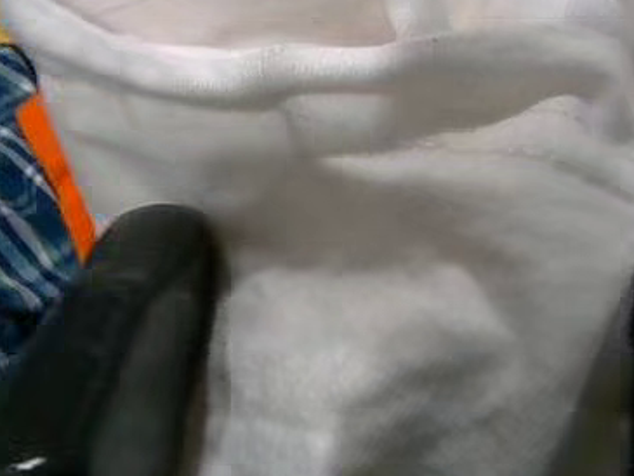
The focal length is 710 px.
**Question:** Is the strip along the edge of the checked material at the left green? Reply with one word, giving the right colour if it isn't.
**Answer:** Orange

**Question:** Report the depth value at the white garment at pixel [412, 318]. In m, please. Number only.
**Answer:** 0.077

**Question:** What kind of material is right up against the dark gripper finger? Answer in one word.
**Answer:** Fabric

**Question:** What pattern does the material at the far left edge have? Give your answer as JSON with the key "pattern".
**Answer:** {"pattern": "plaid"}

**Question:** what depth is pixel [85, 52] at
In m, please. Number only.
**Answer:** 0.089

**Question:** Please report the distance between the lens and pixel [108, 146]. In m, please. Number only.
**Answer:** 0.094

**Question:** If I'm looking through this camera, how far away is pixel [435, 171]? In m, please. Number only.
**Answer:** 0.074

